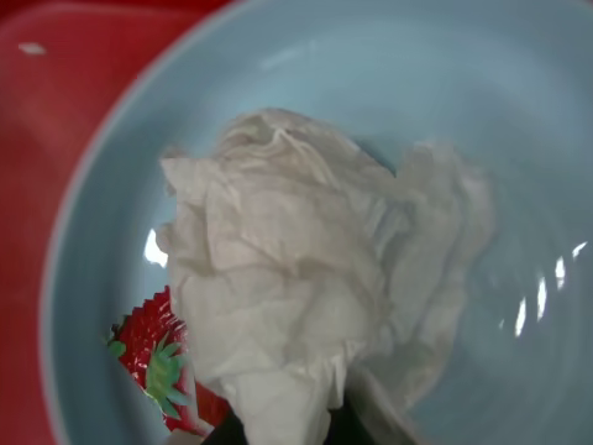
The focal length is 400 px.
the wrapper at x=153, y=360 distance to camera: 114 mm
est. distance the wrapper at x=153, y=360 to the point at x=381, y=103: 99 mm
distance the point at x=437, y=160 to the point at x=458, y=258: 29 mm
